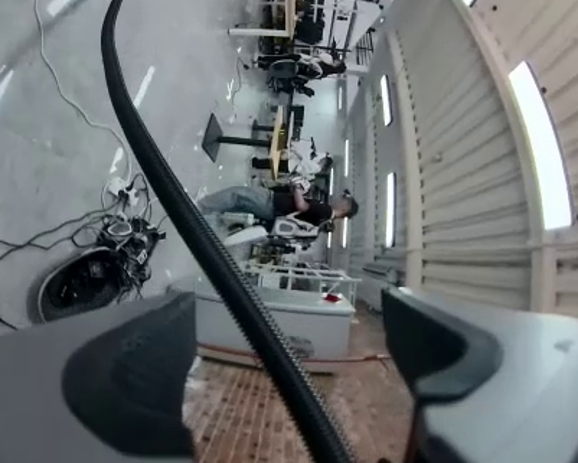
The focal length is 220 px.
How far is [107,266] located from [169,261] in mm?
765

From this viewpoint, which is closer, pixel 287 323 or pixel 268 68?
pixel 287 323

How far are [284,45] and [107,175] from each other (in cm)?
405.0

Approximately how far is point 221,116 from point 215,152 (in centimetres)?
42.7

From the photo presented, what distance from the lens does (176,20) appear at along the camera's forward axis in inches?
37.28

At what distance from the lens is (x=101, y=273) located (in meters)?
0.851

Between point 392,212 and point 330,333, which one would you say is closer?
point 330,333

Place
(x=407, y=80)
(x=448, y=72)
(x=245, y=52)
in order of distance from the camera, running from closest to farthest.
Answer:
(x=448, y=72) → (x=245, y=52) → (x=407, y=80)

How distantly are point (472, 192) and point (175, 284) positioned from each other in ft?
9.930

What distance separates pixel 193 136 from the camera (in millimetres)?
1664

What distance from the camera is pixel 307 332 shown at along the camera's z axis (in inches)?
63.29

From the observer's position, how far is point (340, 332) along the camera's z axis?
63.39 inches

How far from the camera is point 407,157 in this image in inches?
117.85

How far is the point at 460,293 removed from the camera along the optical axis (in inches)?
81.13

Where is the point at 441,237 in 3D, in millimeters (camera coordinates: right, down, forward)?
(1934, 142, 2461)

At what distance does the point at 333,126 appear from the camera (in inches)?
165.57

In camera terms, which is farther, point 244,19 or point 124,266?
point 244,19

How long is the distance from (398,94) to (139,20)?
3.885 meters

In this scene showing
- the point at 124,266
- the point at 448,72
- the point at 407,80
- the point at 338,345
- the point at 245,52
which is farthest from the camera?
the point at 407,80

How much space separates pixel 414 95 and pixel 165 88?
3.710m

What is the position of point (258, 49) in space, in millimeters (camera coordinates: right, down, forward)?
(-558, -3186, 2978)

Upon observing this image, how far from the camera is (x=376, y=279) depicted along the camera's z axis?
12.147 feet

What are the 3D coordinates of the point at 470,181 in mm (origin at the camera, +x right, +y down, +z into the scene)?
(1987, -464, 1912)
